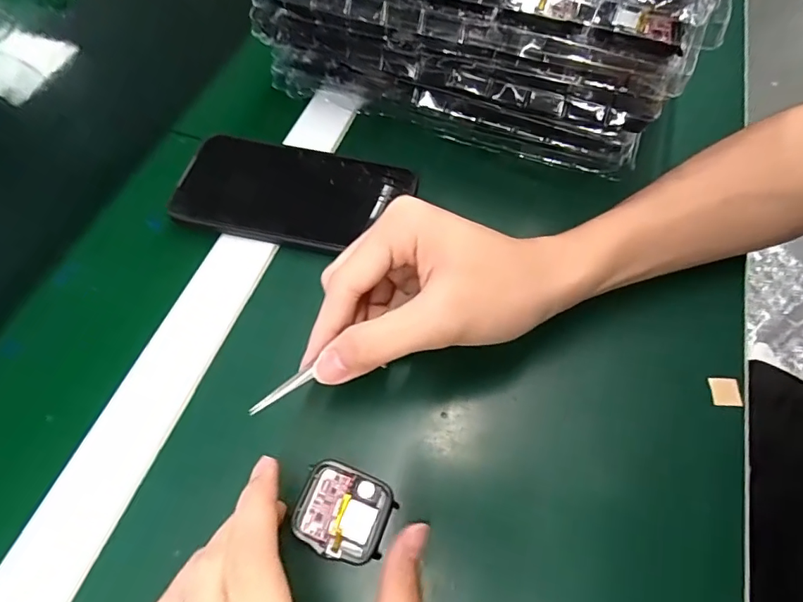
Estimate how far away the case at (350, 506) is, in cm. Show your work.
Endpoints: (299, 497), (385, 532)
Real size ≈ 4.6 cm
Size in pixels = √((385 − 299)² + (532 − 497)²) = 93 px
Focal length ≈ 490 px
Depth = focal length × real size ÷ size in pixels = 490 × 4.6 ÷ 93 = 24.2 cm
